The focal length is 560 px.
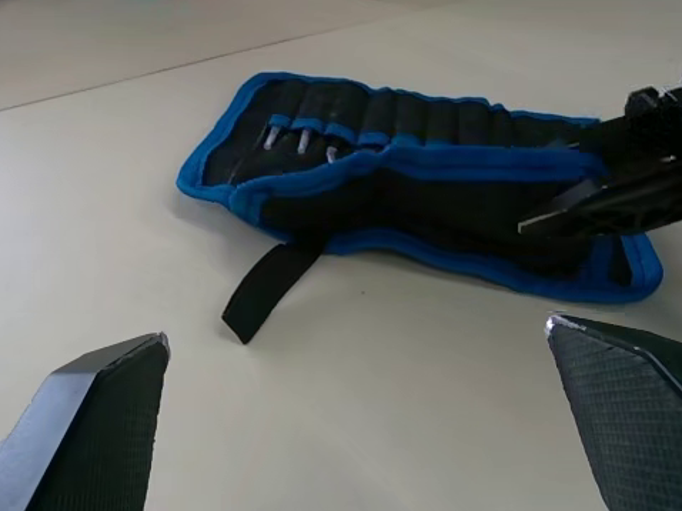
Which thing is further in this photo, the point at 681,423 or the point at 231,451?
the point at 231,451

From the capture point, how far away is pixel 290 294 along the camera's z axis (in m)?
0.220

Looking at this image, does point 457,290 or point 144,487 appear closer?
point 144,487

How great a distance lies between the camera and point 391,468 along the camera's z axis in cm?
16.9

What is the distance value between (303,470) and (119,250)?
0.122m

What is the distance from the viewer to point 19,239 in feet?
0.744

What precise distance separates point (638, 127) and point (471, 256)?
78 mm

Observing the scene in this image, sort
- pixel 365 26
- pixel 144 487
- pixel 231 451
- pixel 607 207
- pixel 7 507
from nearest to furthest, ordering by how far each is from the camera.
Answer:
pixel 7 507 → pixel 144 487 → pixel 231 451 → pixel 607 207 → pixel 365 26

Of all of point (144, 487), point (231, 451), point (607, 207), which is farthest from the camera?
point (607, 207)

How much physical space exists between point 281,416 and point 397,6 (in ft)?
1.424

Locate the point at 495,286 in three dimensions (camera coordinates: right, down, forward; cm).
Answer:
(6.5, 1.3, 24.0)

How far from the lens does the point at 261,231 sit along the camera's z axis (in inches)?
9.71

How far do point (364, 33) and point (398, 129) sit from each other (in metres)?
0.197

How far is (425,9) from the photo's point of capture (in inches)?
20.22

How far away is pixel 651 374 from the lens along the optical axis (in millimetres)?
75

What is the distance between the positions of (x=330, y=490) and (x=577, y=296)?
0.447ft

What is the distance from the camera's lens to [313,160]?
25.4 centimetres

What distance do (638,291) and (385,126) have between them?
13.9 centimetres

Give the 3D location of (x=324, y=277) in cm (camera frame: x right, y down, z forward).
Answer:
(-0.7, 0.9, 23.0)

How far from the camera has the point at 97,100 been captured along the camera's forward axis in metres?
0.327

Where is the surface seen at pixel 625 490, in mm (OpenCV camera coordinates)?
(41, 34, 80)

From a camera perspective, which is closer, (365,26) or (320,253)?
(320,253)

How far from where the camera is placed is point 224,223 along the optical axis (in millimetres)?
249
